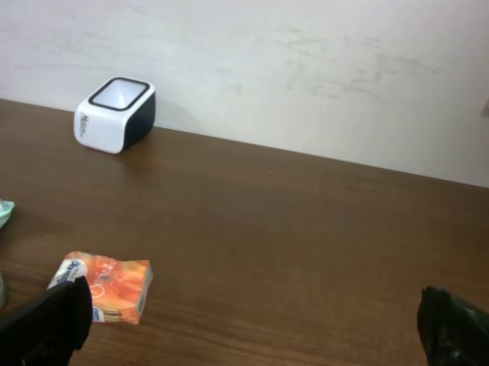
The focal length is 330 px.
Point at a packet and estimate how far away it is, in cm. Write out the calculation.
Position in the image: (119, 279)
Endpoints: (95, 320), (103, 257)
Span in the image = √((103 - 95)² + (320 - 257)²) = 64 px
True span ≈ 5.3 cm
Distance = focal length · true span / span in the image = 330 · 5.3 / 64 = 27.3 cm
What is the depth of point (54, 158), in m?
0.486
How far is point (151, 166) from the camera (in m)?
0.505
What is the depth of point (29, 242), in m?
0.334
